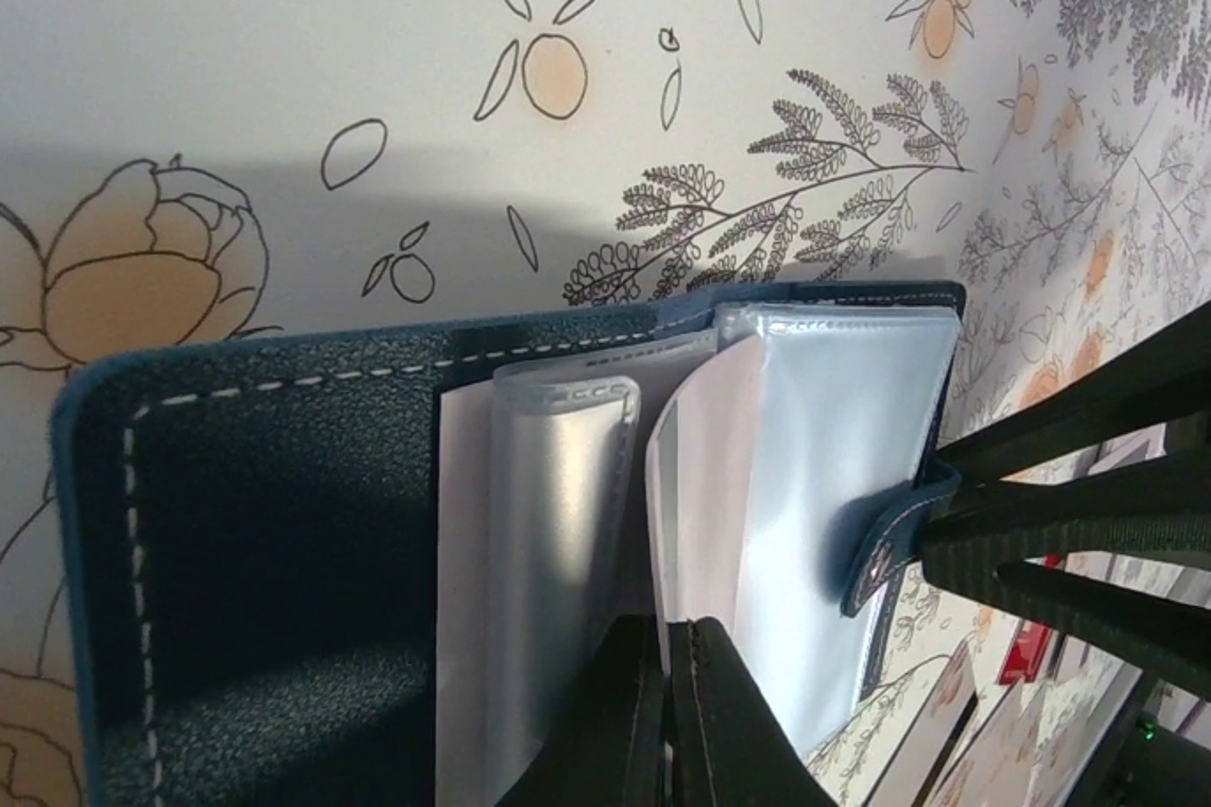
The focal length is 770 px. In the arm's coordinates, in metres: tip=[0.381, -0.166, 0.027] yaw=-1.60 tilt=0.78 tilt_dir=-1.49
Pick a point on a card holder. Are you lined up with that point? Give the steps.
Card holder: pixel (248, 449)
Going straight down, the gripper lands at: (565, 586)
Gap right in the image ≈ -0.037 m
Gap up in the image ≈ 0.037 m
Image right, in the arm's axes = (cos(yaw), sin(yaw)) = (cos(-1.60), sin(-1.60)) = (-0.029, -1.000)
Image up, in the arm's axes = (-sin(yaw), cos(yaw)) = (1.000, -0.029)
Move = gap right · image right + gap up · image up = -0.037 · (-0.029, -1.000) + 0.037 · (1.000, -0.029) = (0.038, 0.036) m
Goal = tip + move = (0.381, -0.166) + (0.038, 0.036) = (0.419, -0.130) m
Distance to move = √(0.038² + 0.036²) = 0.052 m
Lined up (within 0.02 m)? 0.052 ≥ 0.02, so no
